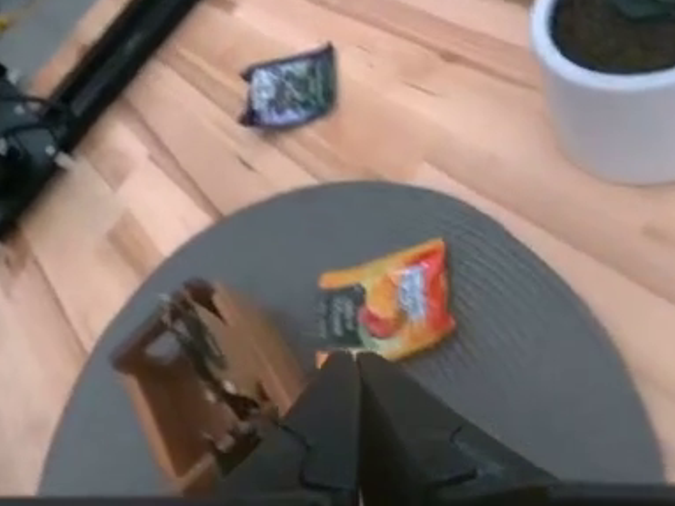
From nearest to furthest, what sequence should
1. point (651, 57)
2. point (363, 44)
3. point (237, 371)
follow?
1. point (651, 57)
2. point (237, 371)
3. point (363, 44)

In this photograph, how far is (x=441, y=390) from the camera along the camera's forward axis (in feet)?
0.93

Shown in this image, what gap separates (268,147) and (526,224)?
19.8cm

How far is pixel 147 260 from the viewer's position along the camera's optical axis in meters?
0.43

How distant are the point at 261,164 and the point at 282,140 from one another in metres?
0.02

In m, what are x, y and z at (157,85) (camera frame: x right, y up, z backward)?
(-0.166, 0.154, -0.523)

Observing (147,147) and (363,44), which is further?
(147,147)

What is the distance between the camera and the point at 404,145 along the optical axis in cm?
36.4

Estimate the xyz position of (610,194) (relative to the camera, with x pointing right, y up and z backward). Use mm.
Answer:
(135, 28, -292)

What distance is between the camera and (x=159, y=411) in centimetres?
30.3

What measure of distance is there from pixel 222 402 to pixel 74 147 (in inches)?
15.14

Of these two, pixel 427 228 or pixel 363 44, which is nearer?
pixel 427 228

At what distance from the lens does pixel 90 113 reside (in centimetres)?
54.2

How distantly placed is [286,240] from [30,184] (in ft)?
1.00

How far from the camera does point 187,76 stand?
508mm

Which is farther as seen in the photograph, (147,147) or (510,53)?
(147,147)

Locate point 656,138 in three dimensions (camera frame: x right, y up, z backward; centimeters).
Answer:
(13.6, 4.9, -25.5)

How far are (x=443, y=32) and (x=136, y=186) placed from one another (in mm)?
268

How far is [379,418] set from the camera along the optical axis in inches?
3.14

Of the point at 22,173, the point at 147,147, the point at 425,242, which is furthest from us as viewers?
the point at 22,173

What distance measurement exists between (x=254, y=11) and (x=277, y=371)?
0.35m

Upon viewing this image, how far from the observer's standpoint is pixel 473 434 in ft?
0.24

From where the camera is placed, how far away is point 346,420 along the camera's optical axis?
0.245 feet
